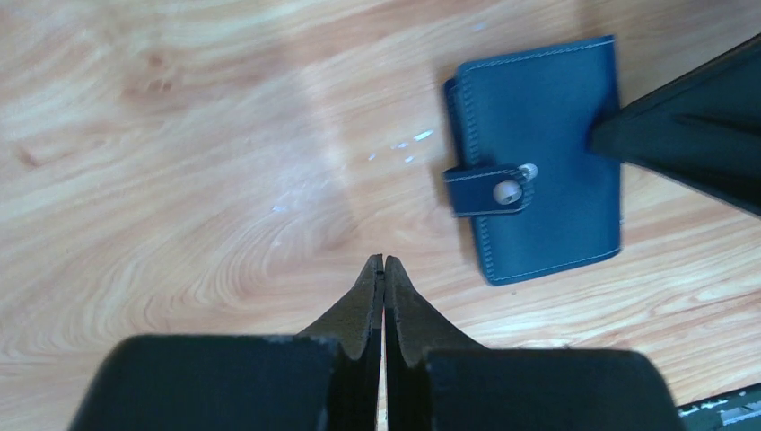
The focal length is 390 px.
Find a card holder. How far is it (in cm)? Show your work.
Position in the image: (535, 189)
Endpoints: (525, 51), (541, 276)
Apparent size = √((541 - 525)² + (276 - 51)²) = 226 px
Actual size ≈ 10.7 cm
Depth = focal length · actual size / apparent size = 390 · 10.7 / 226 = 18.5 cm
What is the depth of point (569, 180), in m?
0.18
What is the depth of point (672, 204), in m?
0.20
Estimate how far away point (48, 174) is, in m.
0.18
